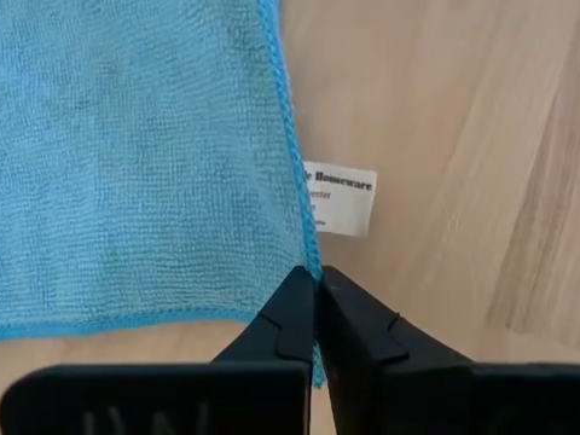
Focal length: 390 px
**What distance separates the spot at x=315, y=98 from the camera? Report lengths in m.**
0.134 metres

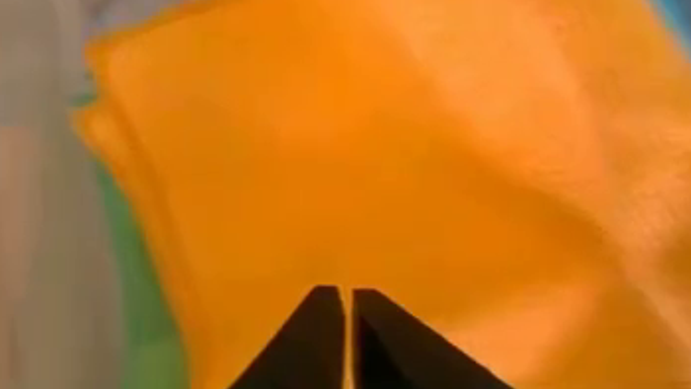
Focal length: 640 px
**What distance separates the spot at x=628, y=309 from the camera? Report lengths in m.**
0.188 metres

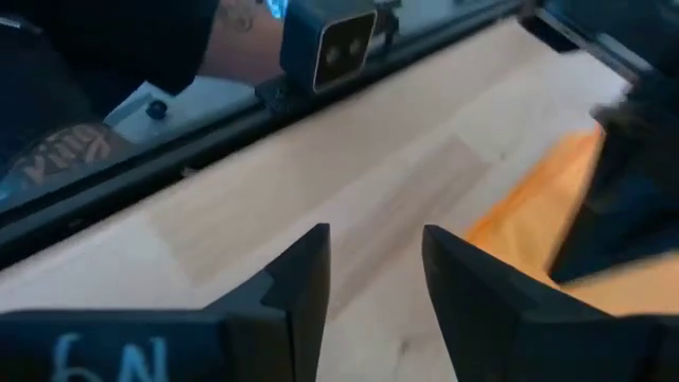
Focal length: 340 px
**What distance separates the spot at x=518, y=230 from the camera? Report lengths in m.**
0.202 metres

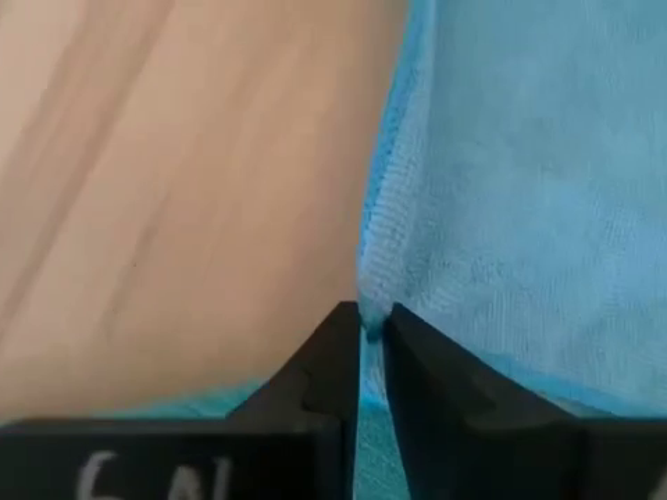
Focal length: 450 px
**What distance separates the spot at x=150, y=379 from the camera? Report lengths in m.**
0.138 metres

